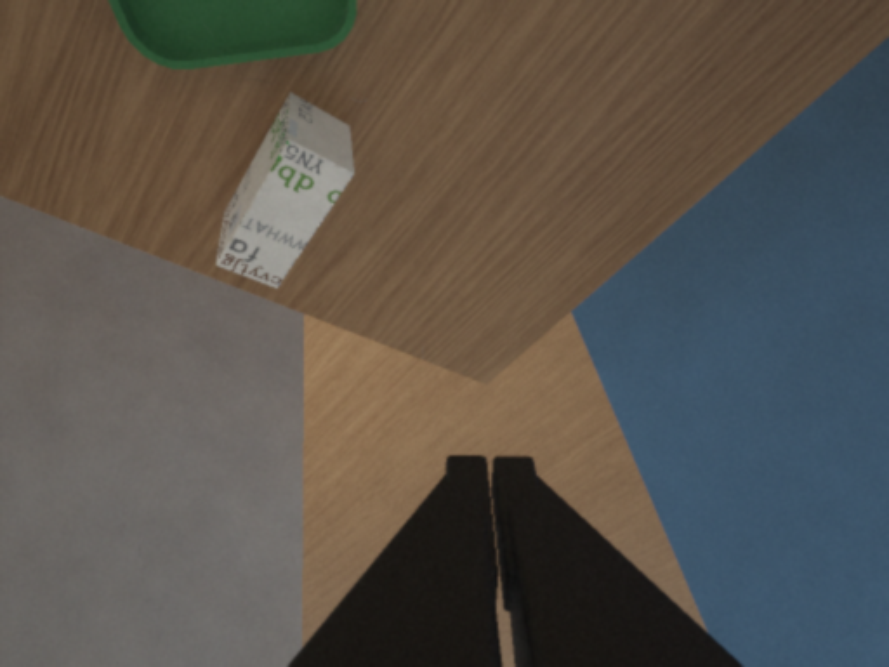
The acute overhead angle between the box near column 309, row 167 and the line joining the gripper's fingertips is 54 deg.
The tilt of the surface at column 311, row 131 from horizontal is 90 deg.
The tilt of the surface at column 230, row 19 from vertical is 90 deg.
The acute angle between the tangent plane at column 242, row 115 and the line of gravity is 90 deg.
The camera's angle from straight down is 48 deg.
